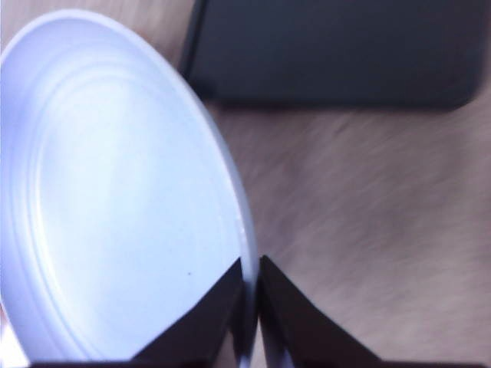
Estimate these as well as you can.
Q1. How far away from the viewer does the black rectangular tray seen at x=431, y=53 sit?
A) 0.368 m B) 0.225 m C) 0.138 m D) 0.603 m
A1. B) 0.225 m

